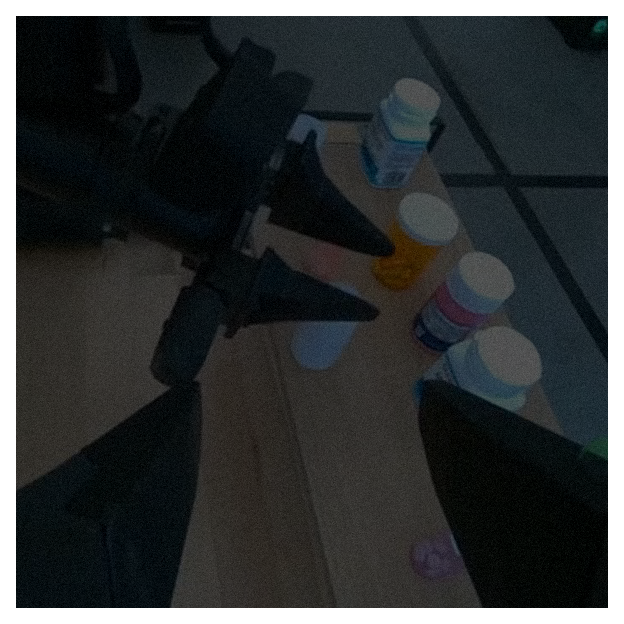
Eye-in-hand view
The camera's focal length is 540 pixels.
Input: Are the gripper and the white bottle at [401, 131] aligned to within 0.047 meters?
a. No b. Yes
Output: a
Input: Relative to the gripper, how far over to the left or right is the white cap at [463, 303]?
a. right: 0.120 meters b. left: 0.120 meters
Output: a
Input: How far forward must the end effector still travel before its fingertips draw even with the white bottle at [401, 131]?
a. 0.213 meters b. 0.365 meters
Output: b
